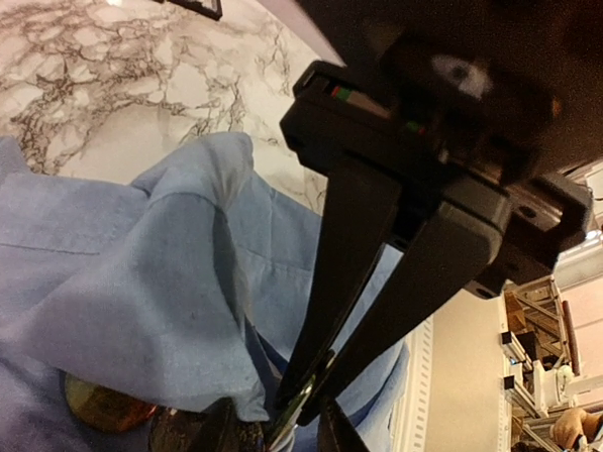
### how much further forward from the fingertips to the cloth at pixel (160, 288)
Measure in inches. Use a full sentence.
The remaining forward travel before the fingers are even with the cloth at pixel (160, 288) is 0.5 in.

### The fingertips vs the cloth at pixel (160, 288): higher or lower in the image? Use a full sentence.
In the image, the fingertips appear lower than the cloth at pixel (160, 288).

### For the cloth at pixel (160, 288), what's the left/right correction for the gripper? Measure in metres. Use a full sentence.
Measured sideways from the fingers, the position of the cloth at pixel (160, 288) is 0.032 m left.

